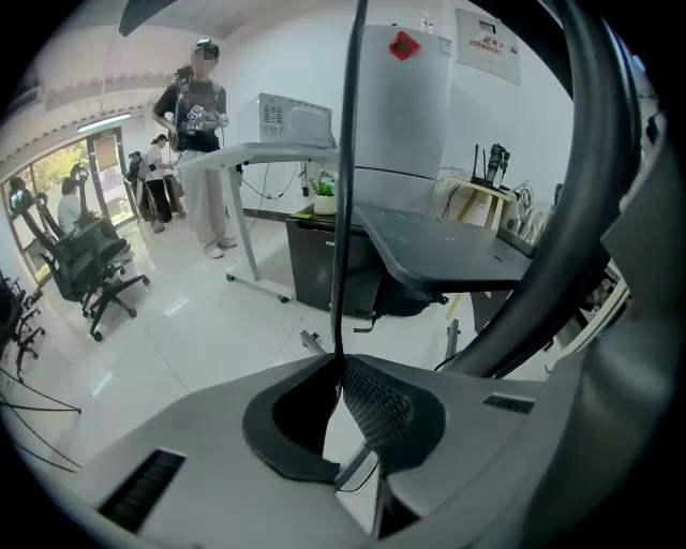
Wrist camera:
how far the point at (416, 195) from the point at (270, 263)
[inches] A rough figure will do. 44 inches
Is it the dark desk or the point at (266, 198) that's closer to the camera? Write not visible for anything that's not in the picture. The dark desk
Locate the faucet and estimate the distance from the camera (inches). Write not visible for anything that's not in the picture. not visible
